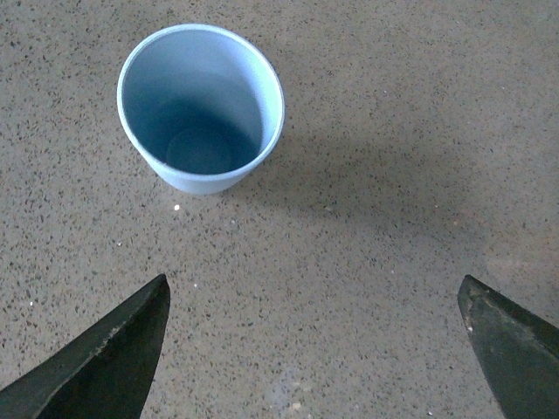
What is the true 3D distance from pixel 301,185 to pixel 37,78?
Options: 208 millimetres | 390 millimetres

208 millimetres

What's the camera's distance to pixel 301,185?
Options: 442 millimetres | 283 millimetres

283 millimetres

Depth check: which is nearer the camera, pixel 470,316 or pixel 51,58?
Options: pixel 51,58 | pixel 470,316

pixel 470,316

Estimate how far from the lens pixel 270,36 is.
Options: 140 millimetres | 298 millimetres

298 millimetres

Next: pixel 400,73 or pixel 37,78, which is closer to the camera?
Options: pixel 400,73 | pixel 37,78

pixel 37,78

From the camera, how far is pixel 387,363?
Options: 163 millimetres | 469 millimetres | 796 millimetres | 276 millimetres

276 millimetres

